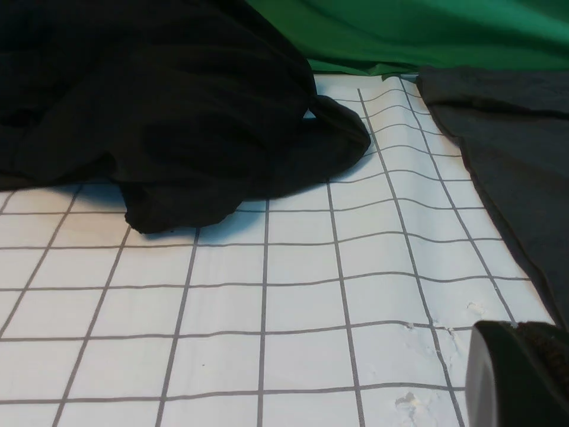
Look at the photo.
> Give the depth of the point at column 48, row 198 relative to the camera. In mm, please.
Estimated at 403 millimeters.
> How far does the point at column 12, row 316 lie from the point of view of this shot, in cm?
I'd estimate 31 centimeters.
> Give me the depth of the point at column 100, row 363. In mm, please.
Somewhere near 278 millimeters.
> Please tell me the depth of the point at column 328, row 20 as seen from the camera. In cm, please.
I'd estimate 58 centimeters.
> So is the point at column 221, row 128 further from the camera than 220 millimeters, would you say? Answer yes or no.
Yes
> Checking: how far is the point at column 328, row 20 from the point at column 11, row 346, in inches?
17 inches or so.
